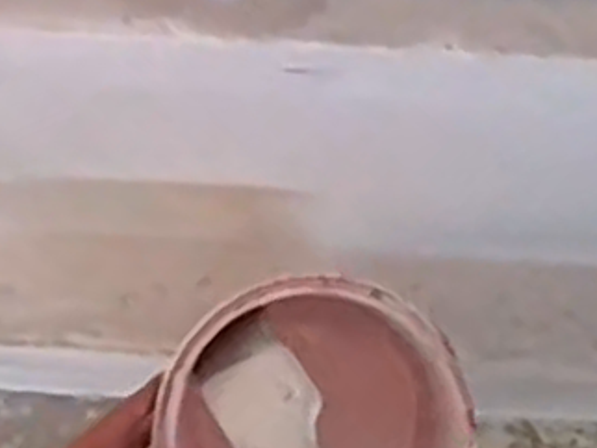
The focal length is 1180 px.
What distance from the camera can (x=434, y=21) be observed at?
0.43m

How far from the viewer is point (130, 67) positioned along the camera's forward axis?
0.46m

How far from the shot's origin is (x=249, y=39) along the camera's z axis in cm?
43.2

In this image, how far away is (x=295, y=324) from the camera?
2.526 ft

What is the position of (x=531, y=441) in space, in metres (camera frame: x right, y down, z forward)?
(0.277, 0.259, 1.436)

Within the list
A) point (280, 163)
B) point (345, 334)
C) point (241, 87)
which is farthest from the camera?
point (345, 334)

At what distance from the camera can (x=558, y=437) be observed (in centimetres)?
143.6

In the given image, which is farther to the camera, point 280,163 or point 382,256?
point 382,256

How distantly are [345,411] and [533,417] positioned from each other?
72.0 centimetres

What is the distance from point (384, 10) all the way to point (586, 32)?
2.91 inches

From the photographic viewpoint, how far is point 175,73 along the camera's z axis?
0.46 m

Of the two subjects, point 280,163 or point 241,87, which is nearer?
point 241,87

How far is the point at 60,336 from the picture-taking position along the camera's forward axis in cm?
80.6

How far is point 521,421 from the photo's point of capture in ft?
4.71

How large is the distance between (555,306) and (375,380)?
13.0cm

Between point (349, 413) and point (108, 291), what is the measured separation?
179mm

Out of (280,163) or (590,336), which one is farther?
(590,336)

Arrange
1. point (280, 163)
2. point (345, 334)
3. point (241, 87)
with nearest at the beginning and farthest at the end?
1. point (241, 87)
2. point (280, 163)
3. point (345, 334)

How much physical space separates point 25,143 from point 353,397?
0.29 meters

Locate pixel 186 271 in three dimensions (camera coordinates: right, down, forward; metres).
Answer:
(-0.075, 0.031, 0.788)

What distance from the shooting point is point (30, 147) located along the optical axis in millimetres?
591

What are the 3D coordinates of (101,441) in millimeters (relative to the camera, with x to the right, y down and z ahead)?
(-101, 111, 613)

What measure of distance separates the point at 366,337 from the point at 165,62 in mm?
357
